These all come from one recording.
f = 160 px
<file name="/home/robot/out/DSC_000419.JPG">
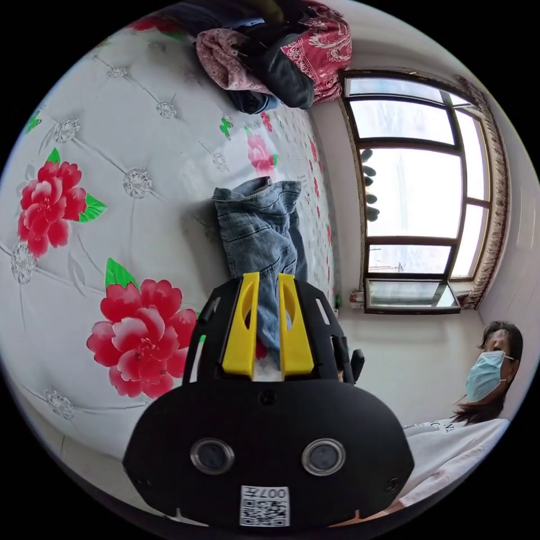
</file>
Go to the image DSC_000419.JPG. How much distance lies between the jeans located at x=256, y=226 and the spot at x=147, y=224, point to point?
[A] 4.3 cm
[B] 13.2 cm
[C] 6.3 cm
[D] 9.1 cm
[B] 13.2 cm
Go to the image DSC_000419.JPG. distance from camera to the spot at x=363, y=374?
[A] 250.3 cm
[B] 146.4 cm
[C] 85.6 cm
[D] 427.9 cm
[B] 146.4 cm
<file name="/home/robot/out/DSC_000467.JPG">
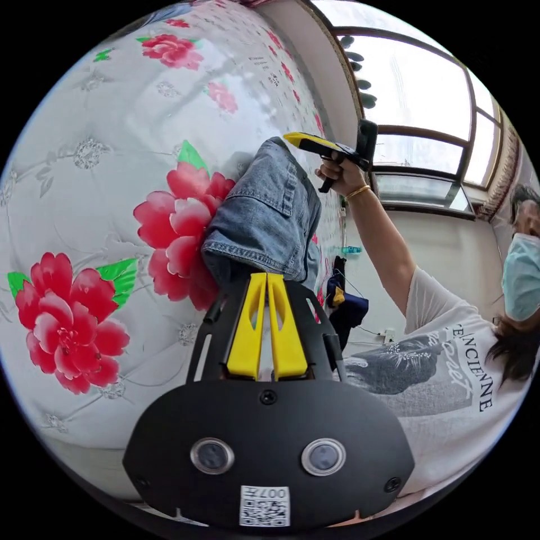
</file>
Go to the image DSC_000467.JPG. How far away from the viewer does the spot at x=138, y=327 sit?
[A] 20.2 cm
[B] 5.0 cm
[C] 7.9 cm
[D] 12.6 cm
[D] 12.6 cm
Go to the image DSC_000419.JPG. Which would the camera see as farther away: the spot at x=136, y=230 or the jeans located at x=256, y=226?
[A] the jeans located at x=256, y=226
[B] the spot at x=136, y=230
[A] the jeans located at x=256, y=226
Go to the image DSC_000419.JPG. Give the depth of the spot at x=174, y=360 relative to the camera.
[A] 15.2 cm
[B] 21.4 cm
[A] 15.2 cm
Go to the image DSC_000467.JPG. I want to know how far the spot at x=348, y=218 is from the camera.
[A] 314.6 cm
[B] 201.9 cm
[B] 201.9 cm
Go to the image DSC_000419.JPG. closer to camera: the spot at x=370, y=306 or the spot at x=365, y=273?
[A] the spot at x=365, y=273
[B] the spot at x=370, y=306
[B] the spot at x=370, y=306
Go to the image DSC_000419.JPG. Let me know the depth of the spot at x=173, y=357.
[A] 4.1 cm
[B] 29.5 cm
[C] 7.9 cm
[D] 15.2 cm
[D] 15.2 cm
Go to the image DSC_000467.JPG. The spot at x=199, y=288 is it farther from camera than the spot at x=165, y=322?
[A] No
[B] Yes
[B] Yes
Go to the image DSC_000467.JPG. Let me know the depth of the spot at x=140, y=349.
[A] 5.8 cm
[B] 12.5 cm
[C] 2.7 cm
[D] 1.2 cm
[B] 12.5 cm
